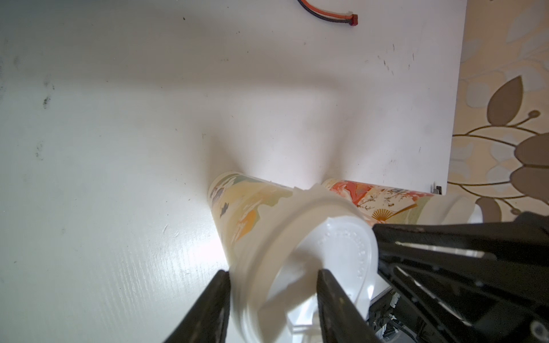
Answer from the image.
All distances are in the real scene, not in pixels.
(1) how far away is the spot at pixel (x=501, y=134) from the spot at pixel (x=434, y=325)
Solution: From the spot at pixel (x=434, y=325) to the spot at pixel (x=501, y=134) it is 65.2cm.
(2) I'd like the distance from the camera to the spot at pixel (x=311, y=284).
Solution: The camera is separated from the spot at pixel (x=311, y=284) by 10.1cm.
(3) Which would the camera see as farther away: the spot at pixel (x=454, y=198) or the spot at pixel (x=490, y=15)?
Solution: Comparing the spot at pixel (x=490, y=15) and the spot at pixel (x=454, y=198), the more distant object is the spot at pixel (x=490, y=15).
